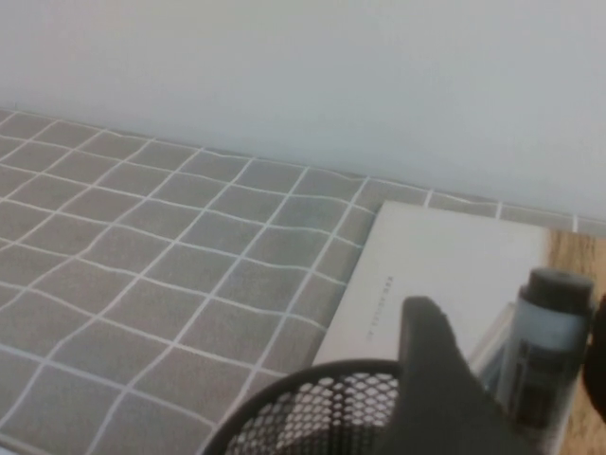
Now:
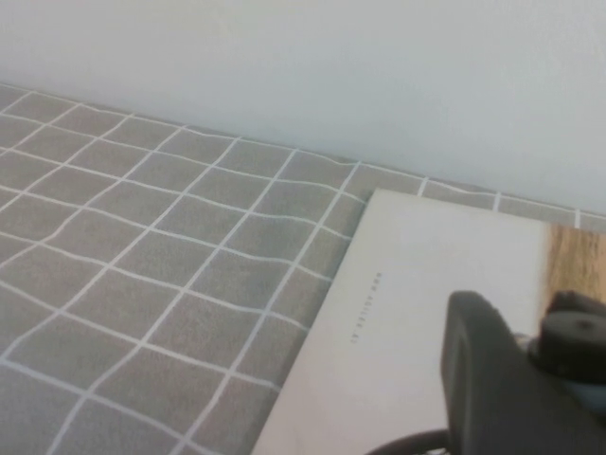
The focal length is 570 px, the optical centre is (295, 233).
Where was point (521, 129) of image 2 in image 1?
[518, 142]
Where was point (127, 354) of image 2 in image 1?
[160, 353]
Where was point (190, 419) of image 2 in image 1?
[222, 409]
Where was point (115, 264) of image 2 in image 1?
[146, 275]
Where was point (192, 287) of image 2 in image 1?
[217, 293]
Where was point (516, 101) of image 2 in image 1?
[512, 116]
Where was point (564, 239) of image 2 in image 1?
[563, 242]
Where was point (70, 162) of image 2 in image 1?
[98, 183]
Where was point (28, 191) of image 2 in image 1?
[61, 210]
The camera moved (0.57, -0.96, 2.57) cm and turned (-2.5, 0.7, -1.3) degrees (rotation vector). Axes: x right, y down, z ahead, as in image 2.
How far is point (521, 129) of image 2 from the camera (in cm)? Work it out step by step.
Same point in image 1: (518, 142)
Lens distortion: small
With the camera's turn undone = (518, 142) rotated by (2.5, -0.7, 1.3) degrees = (514, 122)
Parallax in x = 514 - 521 = -7 px, too small to triangulate
Depth ≈ 36.6 cm
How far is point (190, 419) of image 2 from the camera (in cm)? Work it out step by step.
Same point in image 1: (222, 409)
Lens distortion: small
With the camera's turn undone = (222, 409) rotated by (2.5, -0.7, 1.3) degrees = (212, 381)
Parallax in y = 381 - 419 = -38 px
Pixels from centre = 381 - 233 = 148 px
Depth = (focal length × move down - pixels from centre × move ahead) / parallax = (570 × (-0.96) - 148 × 2.57) / (-38) = (-547.2 - 380.36) / (-38) = -927.56 / (-38) = 24.4 cm
